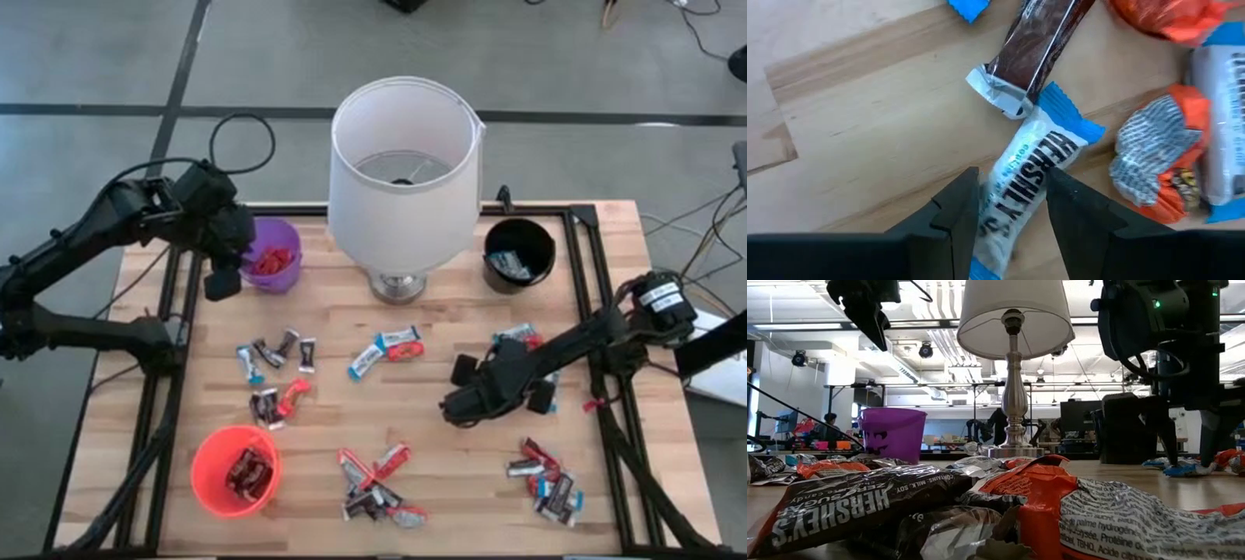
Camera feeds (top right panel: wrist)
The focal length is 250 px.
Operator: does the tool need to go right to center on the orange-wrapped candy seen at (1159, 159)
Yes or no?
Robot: Yes.
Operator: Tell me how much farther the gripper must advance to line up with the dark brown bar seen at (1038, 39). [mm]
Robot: About 16 mm.
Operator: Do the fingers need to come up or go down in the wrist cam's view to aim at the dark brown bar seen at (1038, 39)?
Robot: Up.
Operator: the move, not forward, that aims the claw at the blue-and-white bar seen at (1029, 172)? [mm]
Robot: 4 mm right / 6 mm up.
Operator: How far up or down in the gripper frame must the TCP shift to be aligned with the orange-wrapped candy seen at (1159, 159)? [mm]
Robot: 11 mm up.
